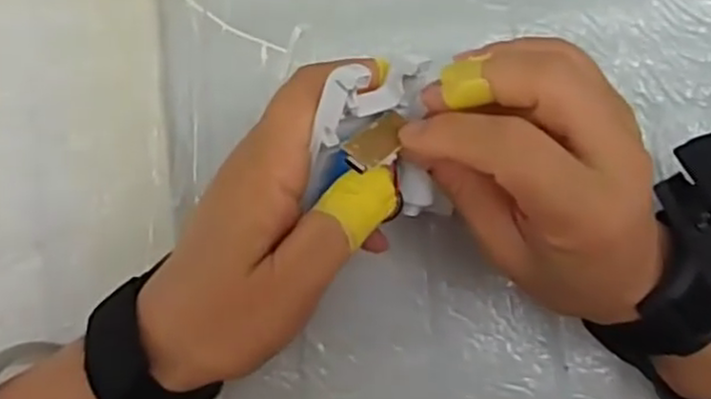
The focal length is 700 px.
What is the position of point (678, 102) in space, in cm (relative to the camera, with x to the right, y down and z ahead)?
(16.7, -5.1, 35.5)

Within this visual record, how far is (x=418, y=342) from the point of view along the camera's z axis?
35.7 cm

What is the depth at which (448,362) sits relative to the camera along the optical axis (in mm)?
358

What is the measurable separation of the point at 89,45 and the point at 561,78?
24.6cm

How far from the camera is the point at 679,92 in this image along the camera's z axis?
35.4 centimetres

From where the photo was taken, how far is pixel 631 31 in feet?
1.165

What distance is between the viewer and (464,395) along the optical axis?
362mm

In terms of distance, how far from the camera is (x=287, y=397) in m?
0.361

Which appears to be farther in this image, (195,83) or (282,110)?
(195,83)

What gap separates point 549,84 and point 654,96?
0.542 feet

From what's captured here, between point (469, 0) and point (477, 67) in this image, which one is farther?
point (469, 0)

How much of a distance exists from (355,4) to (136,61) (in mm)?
117

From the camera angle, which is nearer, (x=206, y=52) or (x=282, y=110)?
(x=282, y=110)

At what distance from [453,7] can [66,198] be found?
220mm

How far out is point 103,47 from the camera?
35.5 centimetres

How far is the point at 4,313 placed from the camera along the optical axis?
13.95 inches

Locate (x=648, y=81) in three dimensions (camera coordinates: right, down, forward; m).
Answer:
(0.152, -0.062, 0.355)

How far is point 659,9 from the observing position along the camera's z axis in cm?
35.3

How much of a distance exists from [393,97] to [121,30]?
0.575ft

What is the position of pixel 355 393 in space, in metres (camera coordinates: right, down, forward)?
(0.000, 0.097, 0.362)

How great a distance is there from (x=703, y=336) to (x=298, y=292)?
0.160 m
